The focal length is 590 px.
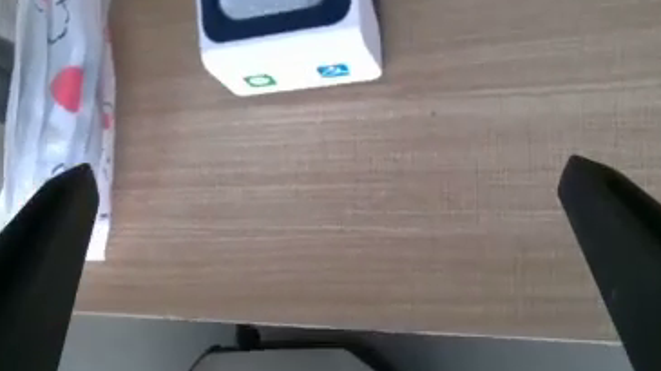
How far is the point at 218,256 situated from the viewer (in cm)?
38.8

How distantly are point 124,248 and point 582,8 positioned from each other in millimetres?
328

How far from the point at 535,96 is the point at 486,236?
8.5 centimetres

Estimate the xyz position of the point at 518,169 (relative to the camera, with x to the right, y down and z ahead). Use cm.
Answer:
(10.7, -0.9, 35.2)

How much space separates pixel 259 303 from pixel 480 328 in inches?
5.32

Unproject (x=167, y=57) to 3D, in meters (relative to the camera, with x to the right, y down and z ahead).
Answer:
(-0.118, -0.093, 0.423)

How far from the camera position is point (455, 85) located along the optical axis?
14.50 inches

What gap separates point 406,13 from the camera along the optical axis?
1.259 feet

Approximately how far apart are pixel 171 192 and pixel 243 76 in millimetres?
101

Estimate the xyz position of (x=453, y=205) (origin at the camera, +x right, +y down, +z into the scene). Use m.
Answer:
(0.072, 0.012, 0.358)

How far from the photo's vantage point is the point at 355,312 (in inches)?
14.24

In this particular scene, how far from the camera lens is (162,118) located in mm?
415

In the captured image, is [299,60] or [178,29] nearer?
[299,60]

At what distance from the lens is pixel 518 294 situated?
1.123 ft

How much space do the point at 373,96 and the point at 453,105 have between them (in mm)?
49

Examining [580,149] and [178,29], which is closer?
[580,149]

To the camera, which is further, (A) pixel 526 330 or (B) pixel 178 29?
(B) pixel 178 29

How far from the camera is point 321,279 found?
0.369 metres

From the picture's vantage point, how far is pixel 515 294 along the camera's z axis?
342mm

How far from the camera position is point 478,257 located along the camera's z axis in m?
0.350

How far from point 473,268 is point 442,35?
143 millimetres
